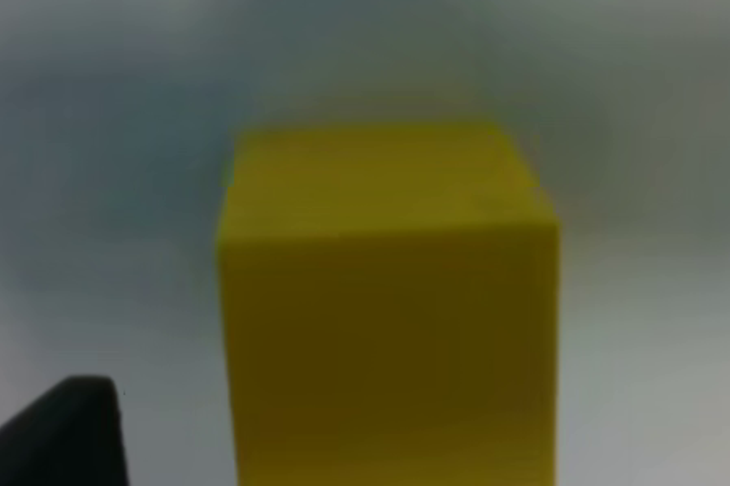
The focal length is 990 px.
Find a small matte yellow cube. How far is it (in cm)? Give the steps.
Pixel: (391, 251)
Edge pixels: (224, 330), (556, 301)
Size in pixels = sqrt((556 - 224)^2 + (330 - 301)^2) = 333 px
Physical size ≈ 4.1 cm
Distance = focal length * physical size / size in pixels = 990 * 4.1 / 333 = 12.2 cm
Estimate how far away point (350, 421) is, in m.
0.125
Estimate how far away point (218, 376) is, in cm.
16.0
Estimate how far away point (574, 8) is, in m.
0.146
